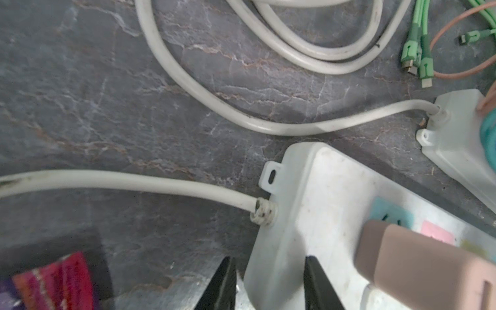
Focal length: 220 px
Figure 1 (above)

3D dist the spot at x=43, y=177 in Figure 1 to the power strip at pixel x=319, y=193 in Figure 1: 109 millimeters
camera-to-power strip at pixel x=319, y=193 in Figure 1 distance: 100 millimeters
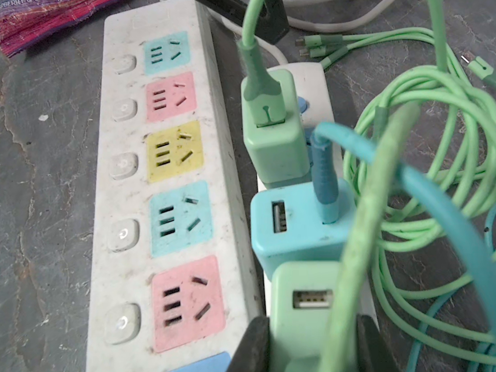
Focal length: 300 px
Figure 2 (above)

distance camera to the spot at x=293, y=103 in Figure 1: 129 millimeters
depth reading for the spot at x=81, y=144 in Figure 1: 97 millimeters
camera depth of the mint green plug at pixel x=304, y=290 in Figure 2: 86 millimeters
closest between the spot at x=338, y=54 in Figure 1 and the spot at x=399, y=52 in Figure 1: The spot at x=338, y=54 in Figure 1
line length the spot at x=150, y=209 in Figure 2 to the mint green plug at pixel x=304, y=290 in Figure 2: 124 millimeters
